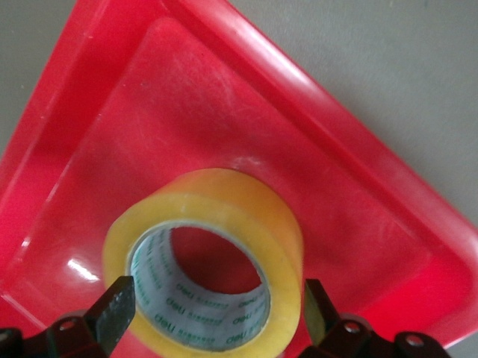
**Question:** Is the plain red tray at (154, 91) beyond where the jaws end up after a 0.05 meters advance along their pointing direction?
(a) No (b) Yes
**Answer:** a

**Question:** find the forward offset of the tape from the fingertips along the gripper's axis
Report lengths in m. A rough figure will do.
**Answer:** 0.01 meters

**Question:** The plain red tray right of the gripper?
(a) No (b) Yes
**Answer:** a

**Question:** Does the end effector need a leftward or rightward shift to align with the tape?
(a) left (b) right
**Answer:** a

